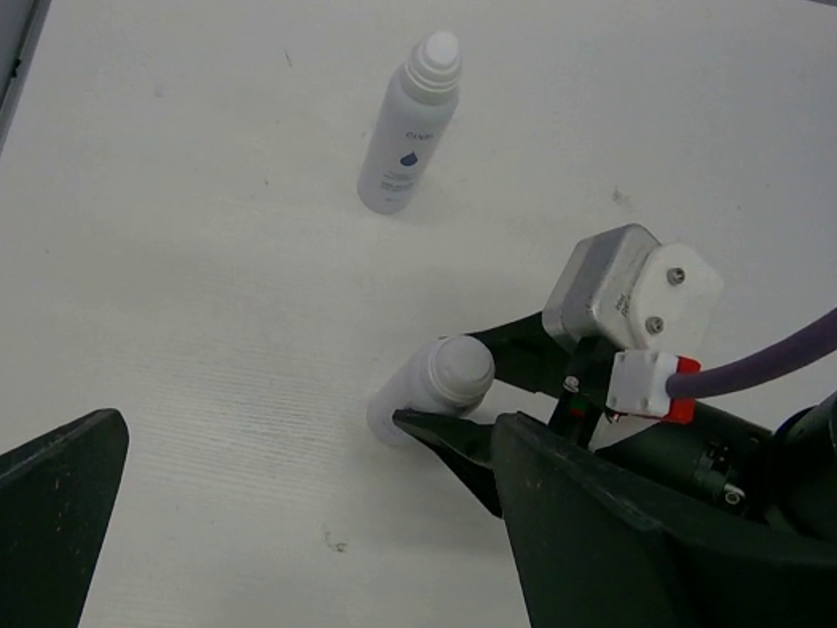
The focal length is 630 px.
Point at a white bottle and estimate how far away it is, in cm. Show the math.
Pixel: (421, 101)
Edges: (381, 106), (441, 136)
Size in pixels = sqrt((441 - 381)^2 + (136 - 106)^2) = 67 px
Real size ≈ 4.0 cm
Depth = focal length * real size / size in pixels = 630 * 4.0 / 67 = 37.6 cm
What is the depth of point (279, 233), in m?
0.46
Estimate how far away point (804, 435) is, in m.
0.20
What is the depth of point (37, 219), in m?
0.44
